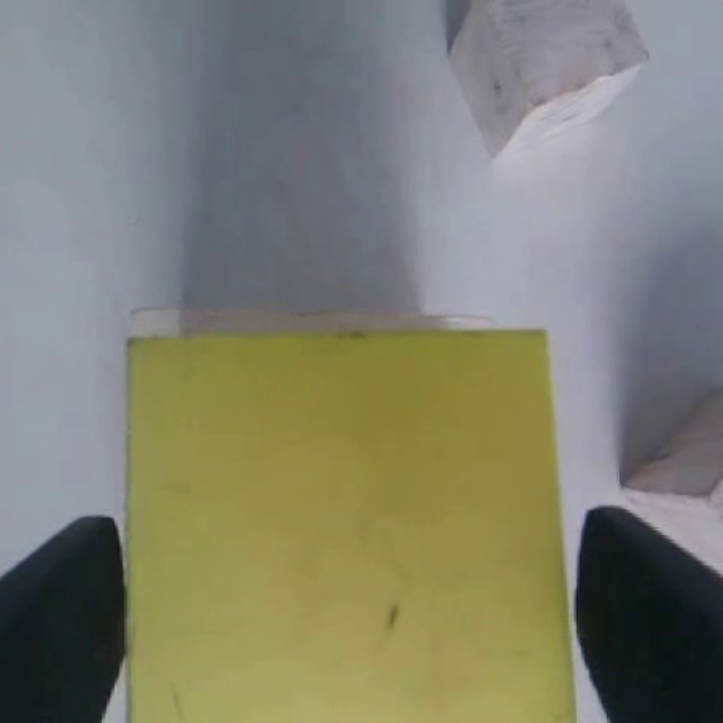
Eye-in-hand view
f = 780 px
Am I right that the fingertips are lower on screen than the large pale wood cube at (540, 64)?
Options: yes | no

yes

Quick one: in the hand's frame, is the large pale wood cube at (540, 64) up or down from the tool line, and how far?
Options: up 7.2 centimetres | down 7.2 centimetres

up 7.2 centimetres

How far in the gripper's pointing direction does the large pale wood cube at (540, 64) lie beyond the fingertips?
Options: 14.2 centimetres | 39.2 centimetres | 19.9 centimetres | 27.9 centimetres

14.2 centimetres

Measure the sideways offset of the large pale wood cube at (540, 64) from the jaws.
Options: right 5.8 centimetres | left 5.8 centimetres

right 5.8 centimetres

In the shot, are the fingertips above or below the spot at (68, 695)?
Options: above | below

above

